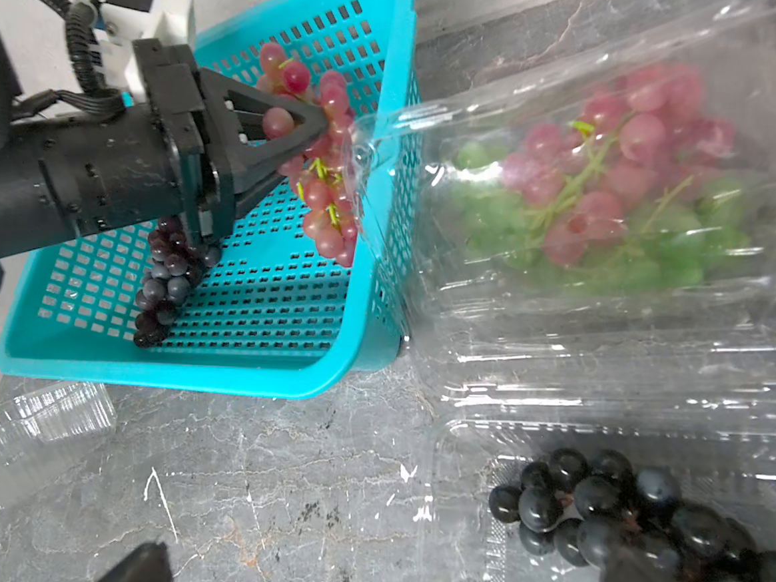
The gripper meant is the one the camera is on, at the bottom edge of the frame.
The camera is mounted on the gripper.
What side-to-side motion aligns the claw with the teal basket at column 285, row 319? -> left: 8.6 cm
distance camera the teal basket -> about 34.9 cm
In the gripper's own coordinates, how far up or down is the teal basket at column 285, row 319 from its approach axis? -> down: 7.4 cm
